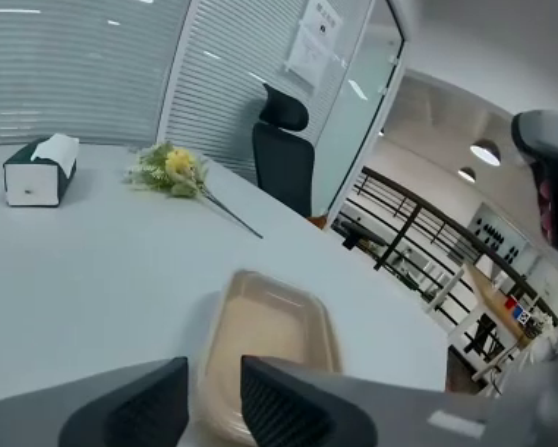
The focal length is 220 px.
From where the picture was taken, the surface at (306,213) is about 119 cm away.
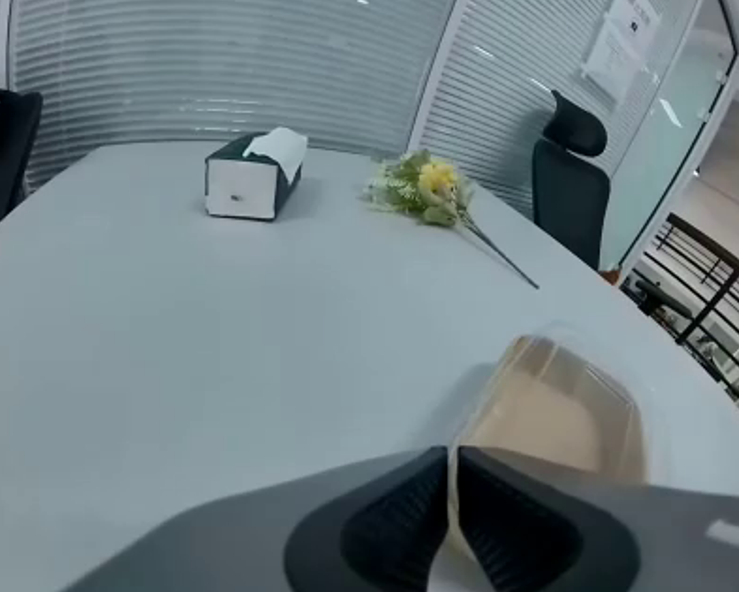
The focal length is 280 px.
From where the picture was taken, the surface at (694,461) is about 13 cm away.
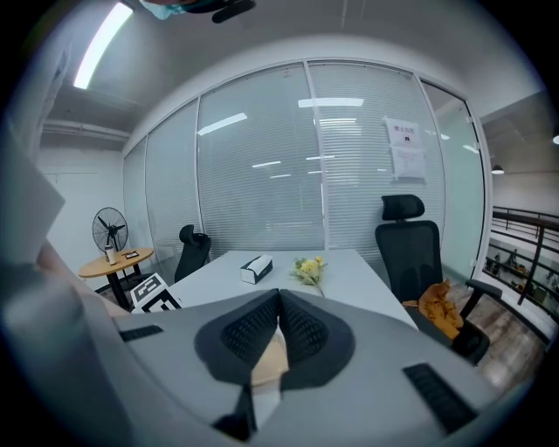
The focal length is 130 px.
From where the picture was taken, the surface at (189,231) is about 90 cm away.
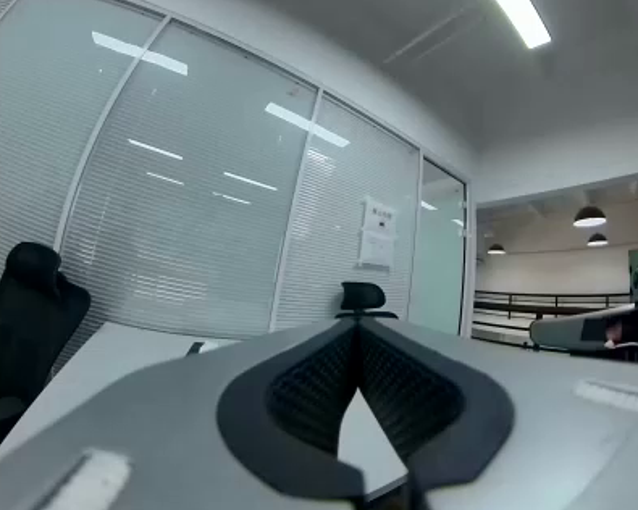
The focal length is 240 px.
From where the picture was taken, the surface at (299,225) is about 143 cm away.
